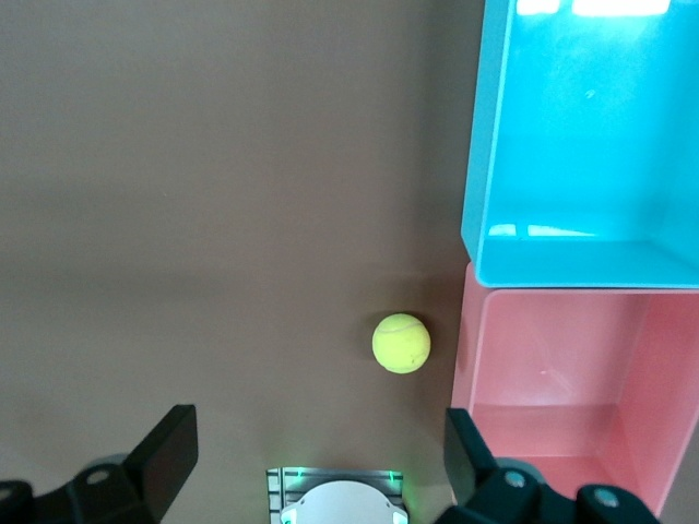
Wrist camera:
Q1. Which is at less depth: the blue bin @ <486, 143> or the spot at pixel <7, 334>?
A1. the blue bin @ <486, 143>

Q2. Which one is more in the foreground, the pink bin @ <568, 382> or the ball @ <401, 343>?
A2. the ball

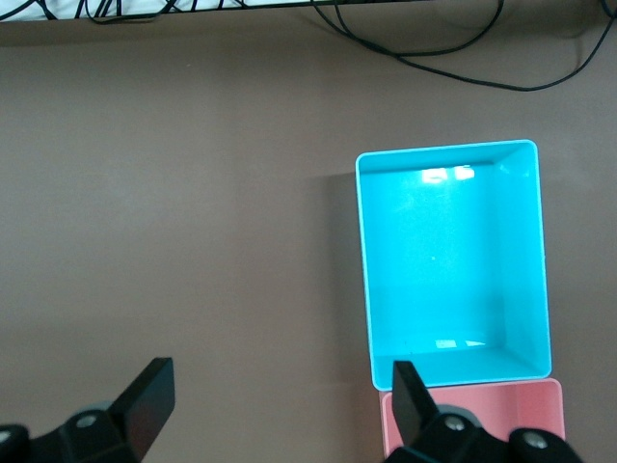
Q3. Which is at less depth: the spot at pixel <241, 203> or the spot at pixel <461, 382>?
A3. the spot at pixel <461, 382>

